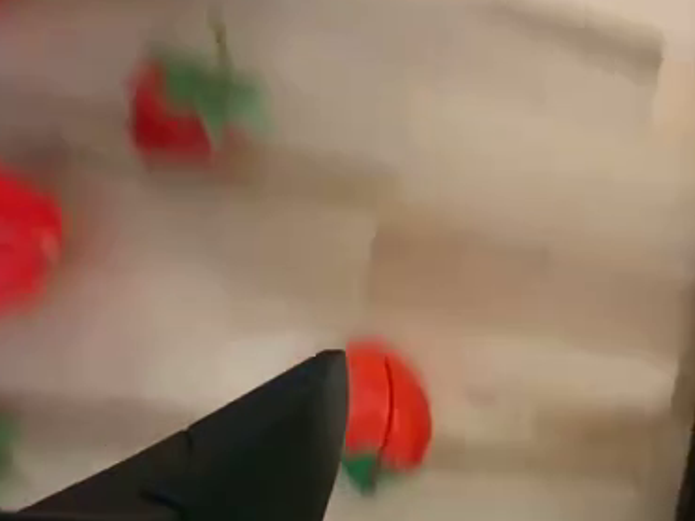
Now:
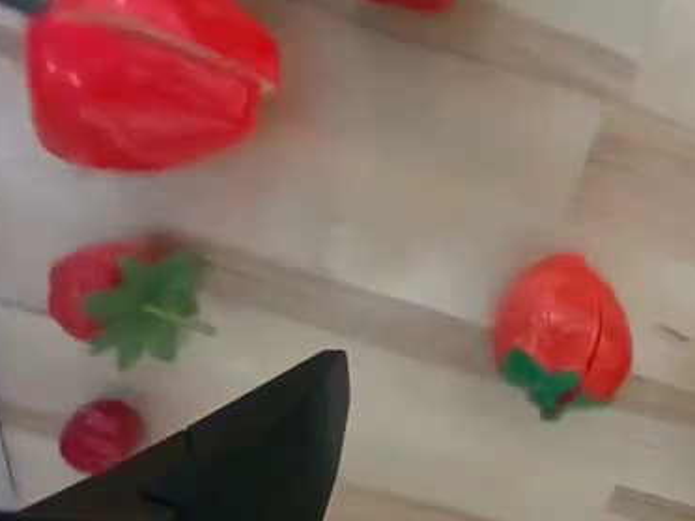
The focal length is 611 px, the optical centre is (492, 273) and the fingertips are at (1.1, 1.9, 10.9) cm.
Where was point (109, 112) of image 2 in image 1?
out of view
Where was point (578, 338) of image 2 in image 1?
[371, 418]
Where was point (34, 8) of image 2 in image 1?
out of view
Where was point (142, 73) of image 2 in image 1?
out of view
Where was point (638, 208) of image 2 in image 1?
[424, 289]
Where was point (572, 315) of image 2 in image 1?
[365, 397]
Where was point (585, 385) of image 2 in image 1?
[384, 460]
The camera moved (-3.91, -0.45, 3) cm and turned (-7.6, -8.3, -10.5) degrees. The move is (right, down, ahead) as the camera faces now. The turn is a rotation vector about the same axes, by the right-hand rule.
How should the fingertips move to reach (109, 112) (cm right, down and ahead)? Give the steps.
Same point in image 1: out of view, so can't triangulate
Depth ≈ 14.6 cm
Right of the camera ≈ -9.3 cm
Down from the camera ≈ -3.9 cm
Offset = (right, down, depth) − fingertips = (-9.3, -3.9, 14.6) − (1.1, 1.9, 10.9) = (-10.4, -5.8, 3.7) cm
If I closed now, would that point be between the fingertips? no
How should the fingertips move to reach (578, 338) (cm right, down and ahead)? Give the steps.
Same point in image 1: (371, 418)
Lens distortion: small
With the camera's turn undone = (371, 418) rotated by (7.6, 8.3, 10.5) degrees = (446, 317)
Shift in x = 446 − 578 = -132 px
Pixels from centre = 446 − 492 = -46 px
Depth = (focal length × move right − pixels from centre × move ahead) ÷ shift = (611 × (-3.91) − (-46) × 3) ÷ (-132) = (-2389.01 − (-138)) ÷ (-132) = -2251.01 ÷ (-132) = 17.1 cm
Right of the camera = (x − centre x) × depth ÷ focal length = (578 − 492) × 17.1 ÷ 611 = 2.4 cm
Down from the camera = (y − centre y) × depth ÷ focal length = (338 − 273) × 17.1 ÷ 611 = 1.8 cm
Offset = (right, down, depth) − fingertips = (2.4, 1.8, 17.1) − (1.1, 1.9, 10.9) = (1.3, -0.1, 6.2) cm
If I closed now, would that point be between the fingertips? no
